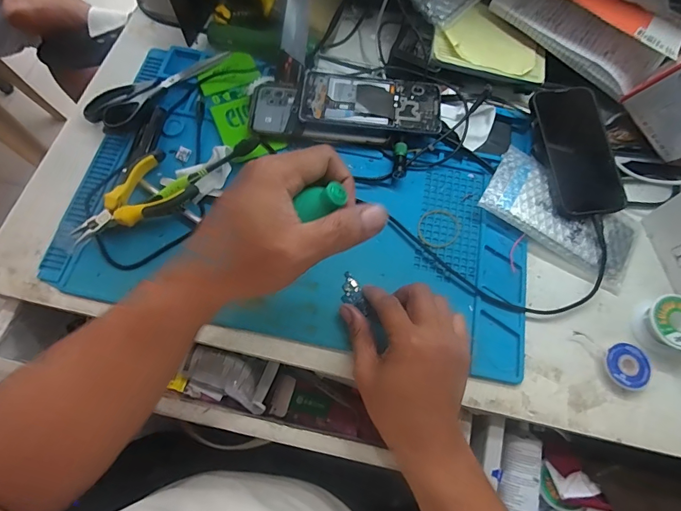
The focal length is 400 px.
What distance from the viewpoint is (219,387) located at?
1.465 feet

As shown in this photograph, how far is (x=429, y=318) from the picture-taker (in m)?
0.331

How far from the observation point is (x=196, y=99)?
46.6 centimetres

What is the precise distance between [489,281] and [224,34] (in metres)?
0.426

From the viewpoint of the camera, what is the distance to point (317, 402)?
0.453 meters

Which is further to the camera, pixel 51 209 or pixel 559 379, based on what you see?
pixel 51 209

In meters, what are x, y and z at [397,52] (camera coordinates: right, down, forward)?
(0.069, -0.243, 0.474)

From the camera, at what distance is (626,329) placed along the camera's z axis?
387 mm

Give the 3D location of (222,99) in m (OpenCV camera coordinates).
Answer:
(-0.136, -0.181, 0.464)

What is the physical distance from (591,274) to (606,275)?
20 millimetres

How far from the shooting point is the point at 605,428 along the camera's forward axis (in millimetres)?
356

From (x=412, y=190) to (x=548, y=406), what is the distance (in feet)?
0.832

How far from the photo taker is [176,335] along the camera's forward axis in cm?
28.9

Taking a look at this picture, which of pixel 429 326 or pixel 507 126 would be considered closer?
pixel 429 326

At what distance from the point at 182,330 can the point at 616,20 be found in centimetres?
55.4

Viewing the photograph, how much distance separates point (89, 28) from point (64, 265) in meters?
0.652

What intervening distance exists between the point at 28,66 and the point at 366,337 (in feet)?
5.410

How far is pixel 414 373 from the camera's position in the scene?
0.305 metres

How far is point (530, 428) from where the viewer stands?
0.406 meters

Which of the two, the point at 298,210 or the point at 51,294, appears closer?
the point at 298,210

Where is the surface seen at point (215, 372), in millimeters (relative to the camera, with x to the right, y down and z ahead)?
(-139, 131, 446)

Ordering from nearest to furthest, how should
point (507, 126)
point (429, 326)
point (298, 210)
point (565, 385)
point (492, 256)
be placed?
point (298, 210)
point (429, 326)
point (565, 385)
point (492, 256)
point (507, 126)

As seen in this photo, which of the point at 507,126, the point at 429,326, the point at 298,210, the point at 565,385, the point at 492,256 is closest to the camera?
the point at 298,210
